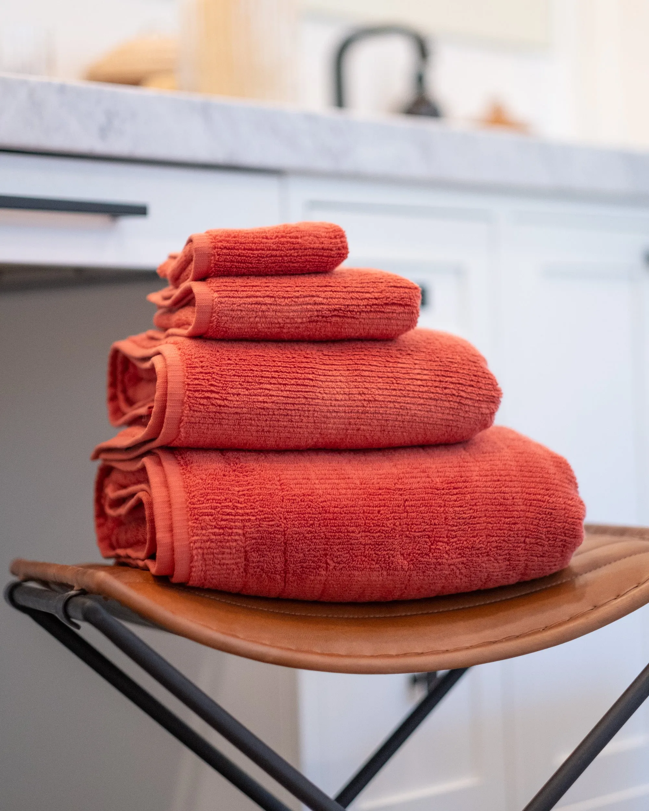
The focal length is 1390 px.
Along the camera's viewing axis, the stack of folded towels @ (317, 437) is 104.0cm out.
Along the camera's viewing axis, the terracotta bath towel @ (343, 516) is 101.6cm out.
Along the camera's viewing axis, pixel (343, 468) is 104.1cm out.
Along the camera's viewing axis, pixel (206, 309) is 102.7cm out.
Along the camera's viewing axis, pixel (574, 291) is 152.0cm out.
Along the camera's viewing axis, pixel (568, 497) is 107.7cm out.
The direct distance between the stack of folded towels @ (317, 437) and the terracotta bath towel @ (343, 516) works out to 6.5cm.
